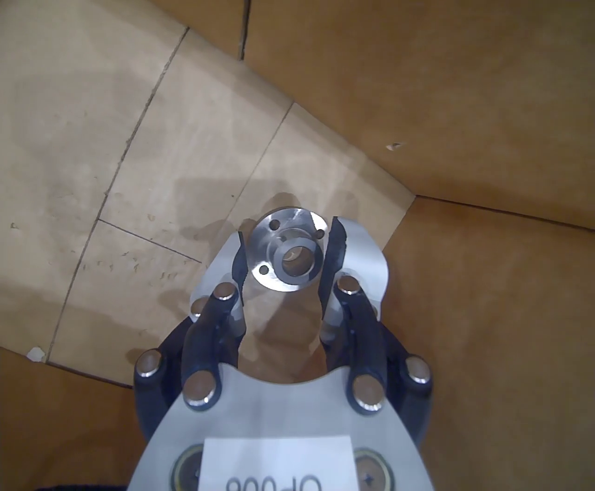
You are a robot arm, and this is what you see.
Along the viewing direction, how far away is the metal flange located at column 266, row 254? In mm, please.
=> 144 millimetres
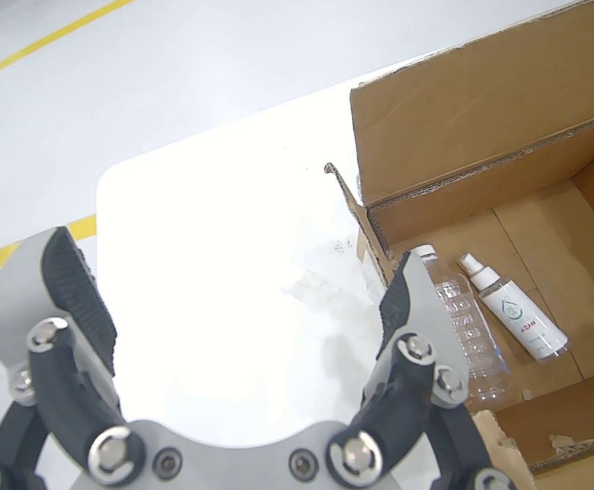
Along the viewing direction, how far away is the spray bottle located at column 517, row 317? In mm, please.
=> 391 millimetres
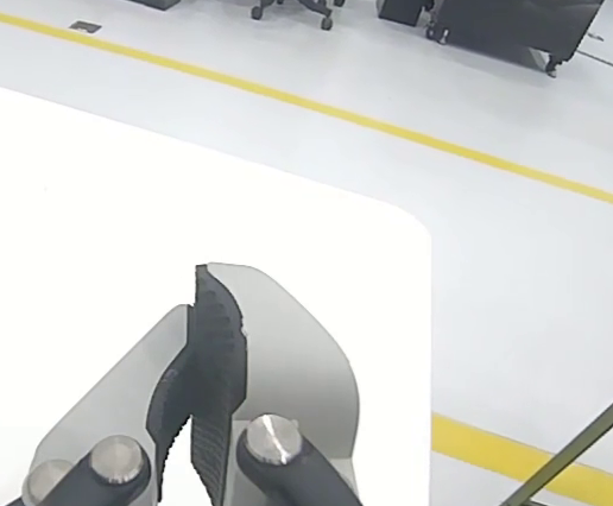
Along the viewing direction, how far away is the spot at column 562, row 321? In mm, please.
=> 1848 millimetres
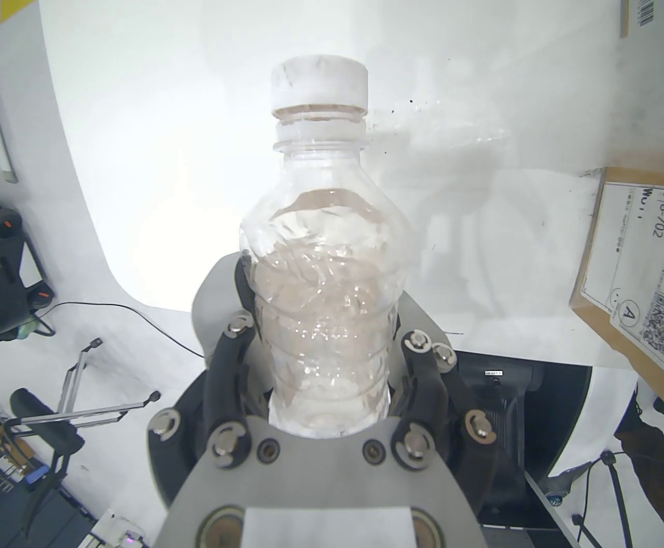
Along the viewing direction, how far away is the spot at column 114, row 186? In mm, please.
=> 231 millimetres
